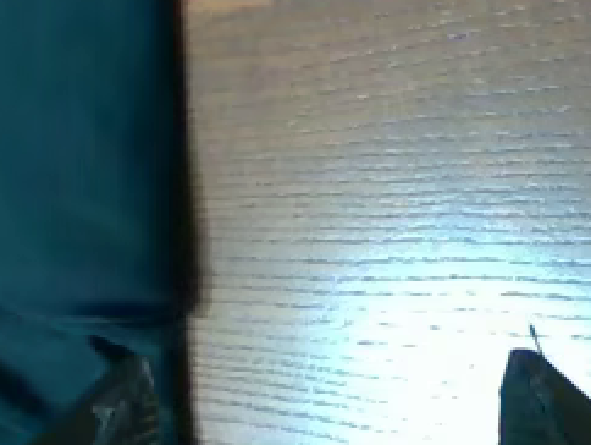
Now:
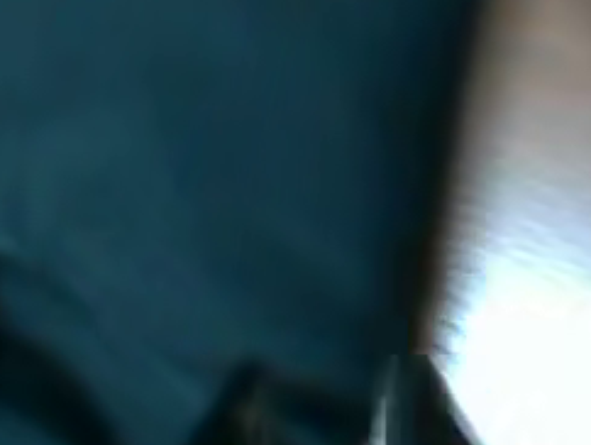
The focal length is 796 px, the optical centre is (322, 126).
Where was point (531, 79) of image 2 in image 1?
[208, 91]
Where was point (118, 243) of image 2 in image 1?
[3, 267]
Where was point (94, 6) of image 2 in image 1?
out of view
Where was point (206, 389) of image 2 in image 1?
[81, 345]
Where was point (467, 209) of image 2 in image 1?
[197, 176]
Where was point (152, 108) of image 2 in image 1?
[5, 173]
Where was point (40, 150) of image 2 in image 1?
out of view
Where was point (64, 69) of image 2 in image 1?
out of view
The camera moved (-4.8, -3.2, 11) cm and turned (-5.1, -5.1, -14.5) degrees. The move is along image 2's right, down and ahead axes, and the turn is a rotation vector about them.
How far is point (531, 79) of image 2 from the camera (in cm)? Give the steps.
In image 1: (208, 91)
Lens distortion: small
Corrected for the turn = (208, 91) rotated by (5.1, 5.1, 14.5) degrees = (299, 2)
Parallax in x = 299 - 531 = -232 px
Pixels from centre = 299 - 322 = -23 px
Depth = (focal length * move right - pixels from centre * move ahead) / parallax = (796 * (-4.8) - (-23) * 11) / (-232) = (-3820.8 - (-253)) / (-232) = -3567.8 / (-232) = 15.4 cm
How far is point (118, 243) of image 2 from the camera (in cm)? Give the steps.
In image 1: (3, 267)
Lens distortion: small
Corrected for the turn = (3, 267) rotated by (5.1, 5.1, 14.5) degrees = (69, 120)
Parallax in y = 120 - 243 = -123 px
Pixels from centre = 120 - 126 = -6 px
Depth = (focal length * move down - pixels from centre * move ahead) / parallax = (796 * (-3.2) - (-6) * 11) / (-123) = (-2547.2 - (-66)) / (-123) = -2481.2 / (-123) = 20.2 cm
